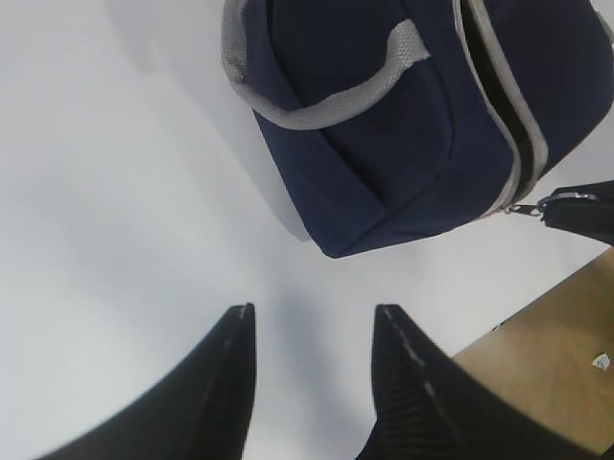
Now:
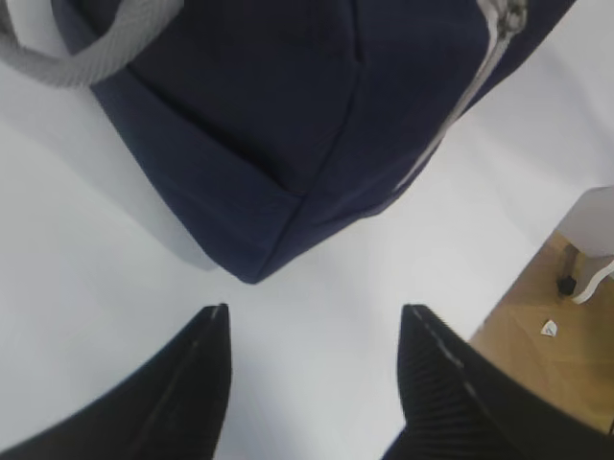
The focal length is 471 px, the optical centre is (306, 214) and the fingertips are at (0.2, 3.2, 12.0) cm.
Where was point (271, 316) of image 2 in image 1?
[337, 282]
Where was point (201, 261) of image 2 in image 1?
[300, 233]
